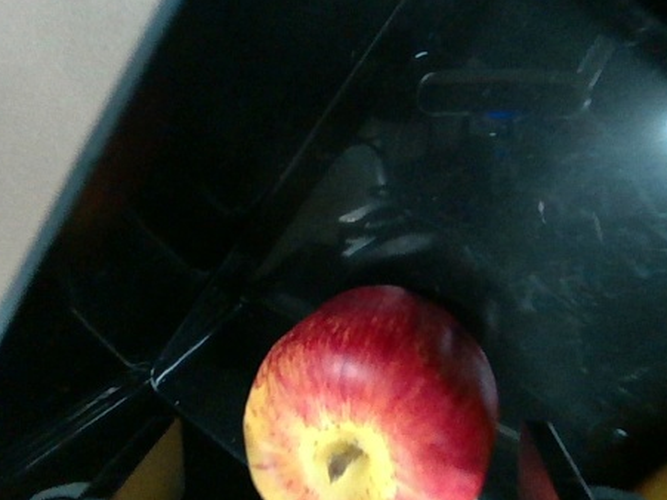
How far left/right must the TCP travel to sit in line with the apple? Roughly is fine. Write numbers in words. seven millimetres to the right
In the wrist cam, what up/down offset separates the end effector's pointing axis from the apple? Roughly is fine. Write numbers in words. twenty-one millimetres up
